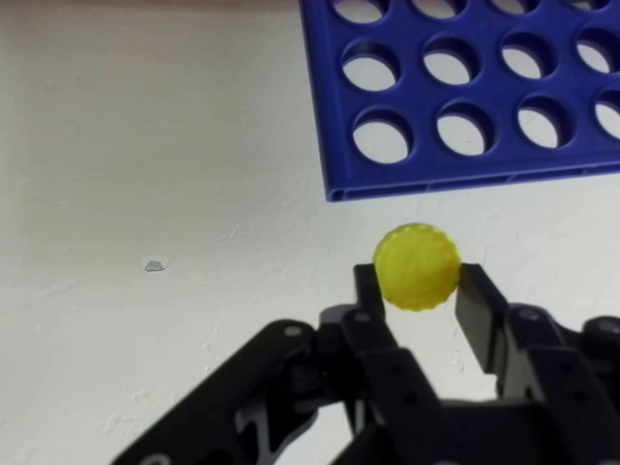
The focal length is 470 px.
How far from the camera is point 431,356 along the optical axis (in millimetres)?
386

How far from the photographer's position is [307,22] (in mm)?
201

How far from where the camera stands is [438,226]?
16.48 inches

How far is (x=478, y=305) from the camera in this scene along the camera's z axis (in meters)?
0.14

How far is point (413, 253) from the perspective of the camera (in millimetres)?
169

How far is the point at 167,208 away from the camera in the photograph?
0.38 meters

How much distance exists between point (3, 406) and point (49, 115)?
0.21 m

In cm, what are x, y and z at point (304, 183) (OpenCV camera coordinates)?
(-0.4, -4.1, 40.3)

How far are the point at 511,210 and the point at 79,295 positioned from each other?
1.214ft

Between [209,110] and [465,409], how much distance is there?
0.36 metres

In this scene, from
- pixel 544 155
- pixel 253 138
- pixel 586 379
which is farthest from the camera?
pixel 253 138

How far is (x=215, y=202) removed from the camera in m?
0.39

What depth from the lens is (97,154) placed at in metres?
0.38

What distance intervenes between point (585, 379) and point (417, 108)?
5.08 inches

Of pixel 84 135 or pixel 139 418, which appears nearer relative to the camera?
pixel 139 418

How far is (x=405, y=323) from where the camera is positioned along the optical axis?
39.0cm

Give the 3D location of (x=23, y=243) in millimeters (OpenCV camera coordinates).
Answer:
(-206, 8, 353)

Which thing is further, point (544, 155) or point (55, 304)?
point (55, 304)

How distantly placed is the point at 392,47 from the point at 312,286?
0.22m

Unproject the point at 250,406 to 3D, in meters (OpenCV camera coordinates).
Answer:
(-0.012, 0.034, 0.094)

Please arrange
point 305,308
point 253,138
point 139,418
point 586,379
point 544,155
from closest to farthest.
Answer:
point 586,379 → point 544,155 → point 139,418 → point 305,308 → point 253,138

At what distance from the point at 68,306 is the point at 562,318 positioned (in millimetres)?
405
